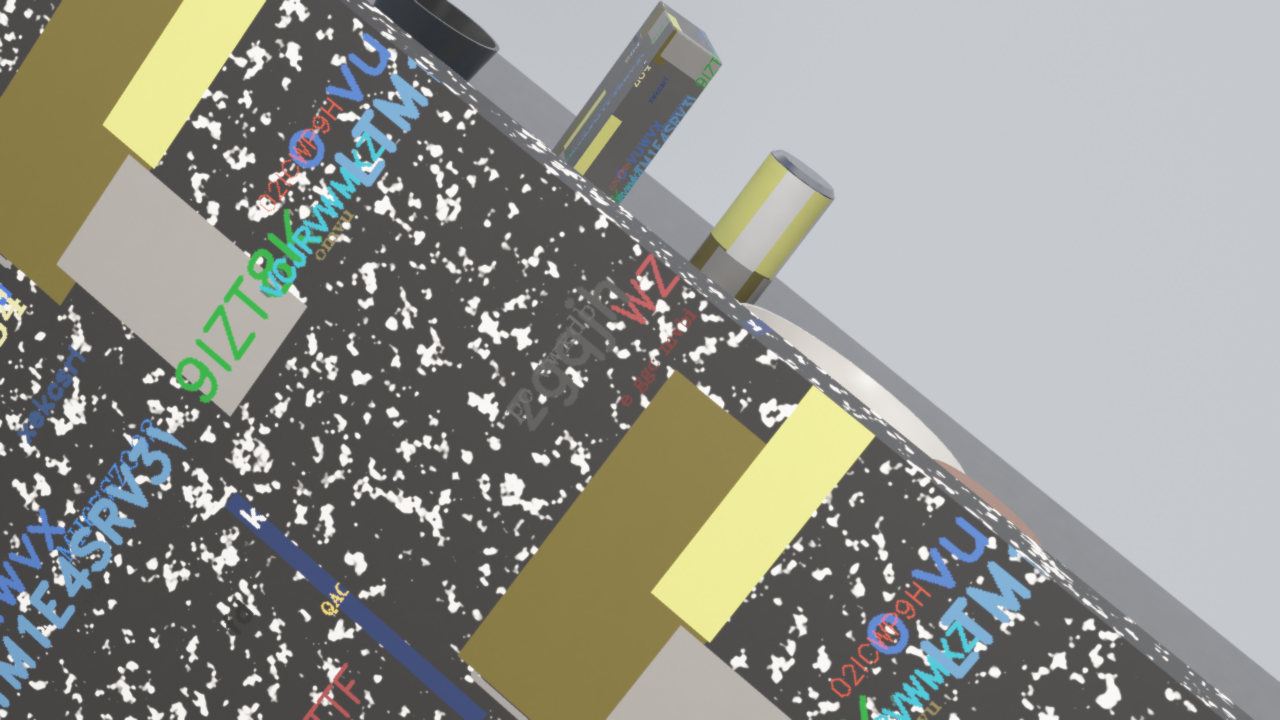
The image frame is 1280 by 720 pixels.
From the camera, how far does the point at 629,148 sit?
1159mm

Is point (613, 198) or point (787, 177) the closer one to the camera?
point (613, 198)

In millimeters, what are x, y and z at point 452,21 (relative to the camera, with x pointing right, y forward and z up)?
(-125, 1342, 225)

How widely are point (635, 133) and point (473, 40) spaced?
175 mm

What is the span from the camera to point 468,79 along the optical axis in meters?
1.30

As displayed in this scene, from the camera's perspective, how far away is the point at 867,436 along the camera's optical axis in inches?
16.27

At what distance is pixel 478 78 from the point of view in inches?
211.49

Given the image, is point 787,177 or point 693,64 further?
point 787,177

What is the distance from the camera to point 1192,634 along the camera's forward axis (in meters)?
5.18

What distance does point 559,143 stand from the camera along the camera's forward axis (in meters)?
1.24

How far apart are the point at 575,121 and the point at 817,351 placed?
9.92 inches

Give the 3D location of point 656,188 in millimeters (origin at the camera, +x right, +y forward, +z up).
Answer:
(46, 5680, 483)

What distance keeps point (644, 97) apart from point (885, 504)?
75.9 centimetres

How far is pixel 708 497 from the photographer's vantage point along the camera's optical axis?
16.68 inches

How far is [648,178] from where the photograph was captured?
5734 mm

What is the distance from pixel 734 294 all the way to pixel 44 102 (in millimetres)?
909

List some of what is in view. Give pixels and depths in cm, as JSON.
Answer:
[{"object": "can", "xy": [763, 226], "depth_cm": 133.5}]

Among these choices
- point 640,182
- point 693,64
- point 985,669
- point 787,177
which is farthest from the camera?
point 640,182
